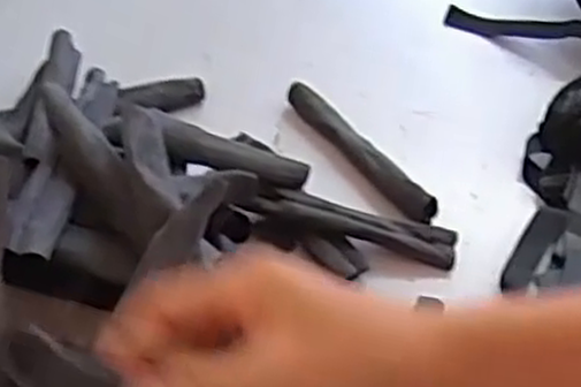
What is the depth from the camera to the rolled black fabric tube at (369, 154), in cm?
81.4
